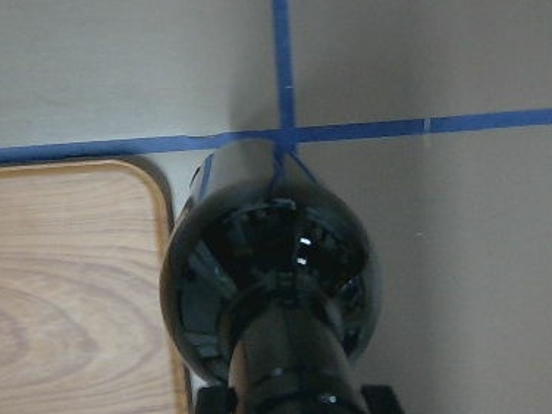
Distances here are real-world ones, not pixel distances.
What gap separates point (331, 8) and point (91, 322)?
0.258 m

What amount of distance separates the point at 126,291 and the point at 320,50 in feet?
0.661

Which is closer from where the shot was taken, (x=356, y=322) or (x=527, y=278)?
(x=356, y=322)

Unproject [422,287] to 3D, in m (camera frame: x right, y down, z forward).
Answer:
(0.097, 0.053, 0.460)

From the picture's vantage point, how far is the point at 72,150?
43.0 centimetres

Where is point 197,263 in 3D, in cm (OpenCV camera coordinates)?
(-2.4, 1.7, 20.7)

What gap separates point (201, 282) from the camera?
0.205 meters

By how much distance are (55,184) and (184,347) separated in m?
0.257

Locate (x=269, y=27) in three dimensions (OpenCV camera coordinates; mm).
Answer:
(-4, -111, 417)

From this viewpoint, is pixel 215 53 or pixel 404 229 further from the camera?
pixel 404 229

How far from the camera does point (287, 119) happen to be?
431mm

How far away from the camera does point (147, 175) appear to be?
42.7 centimetres

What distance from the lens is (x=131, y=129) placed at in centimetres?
42.8

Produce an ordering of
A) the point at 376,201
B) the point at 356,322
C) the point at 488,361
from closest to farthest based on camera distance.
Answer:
the point at 356,322 → the point at 376,201 → the point at 488,361

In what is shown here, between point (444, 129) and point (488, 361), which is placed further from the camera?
point (488, 361)

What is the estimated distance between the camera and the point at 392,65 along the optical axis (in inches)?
16.74

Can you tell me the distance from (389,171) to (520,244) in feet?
0.329

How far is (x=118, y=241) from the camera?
0.442 m

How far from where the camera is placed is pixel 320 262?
0.206m

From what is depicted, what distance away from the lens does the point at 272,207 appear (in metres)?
0.212

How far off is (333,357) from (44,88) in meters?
0.325

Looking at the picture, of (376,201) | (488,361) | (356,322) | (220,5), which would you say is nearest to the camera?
(356,322)

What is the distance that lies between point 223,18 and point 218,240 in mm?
243
